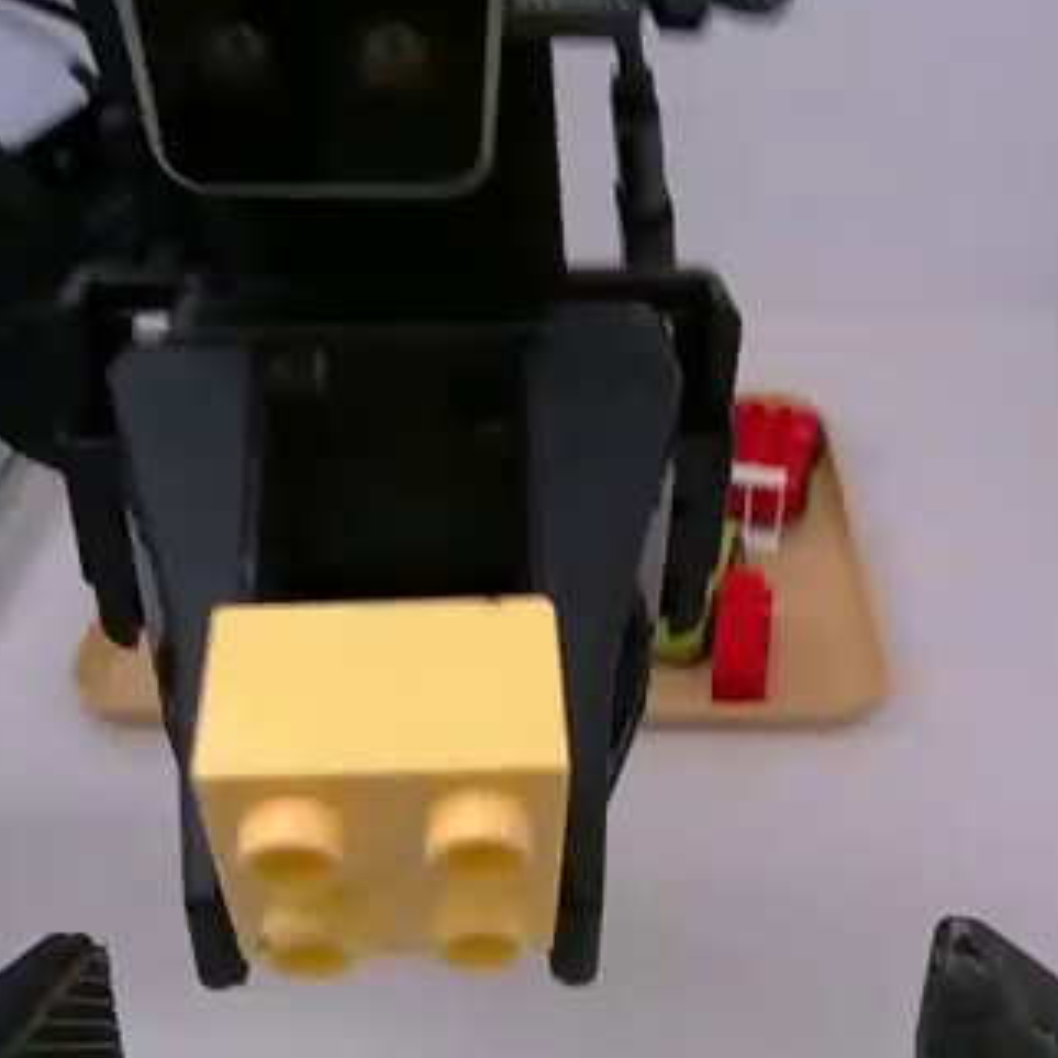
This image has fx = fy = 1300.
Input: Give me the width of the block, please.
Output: roughly 3.1 cm
